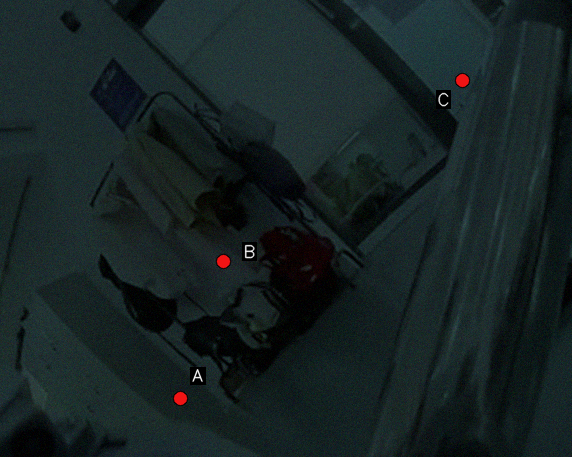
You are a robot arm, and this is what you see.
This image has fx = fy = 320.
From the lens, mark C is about 1.9 meters away.
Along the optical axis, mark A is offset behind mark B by 0.4 meters.
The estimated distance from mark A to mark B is 1.1 meters.
